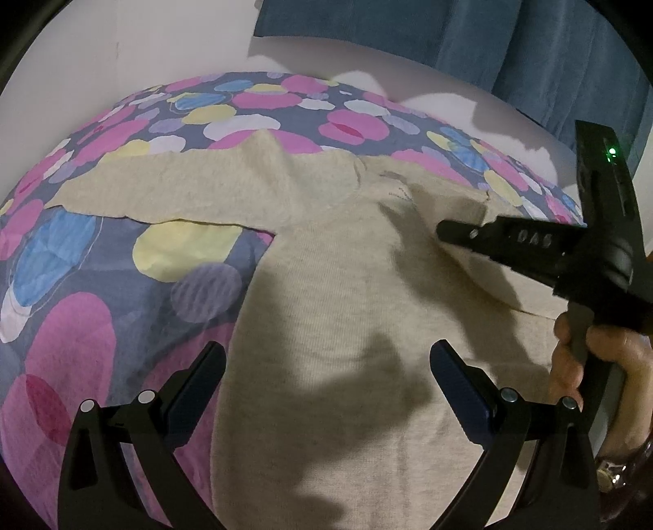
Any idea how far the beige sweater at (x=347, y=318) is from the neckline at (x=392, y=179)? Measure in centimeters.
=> Approximately 20.8 cm.
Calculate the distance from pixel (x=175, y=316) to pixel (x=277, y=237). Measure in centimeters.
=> Approximately 9.6 cm.
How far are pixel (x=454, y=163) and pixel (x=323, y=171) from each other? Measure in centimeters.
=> Approximately 29.0 cm.
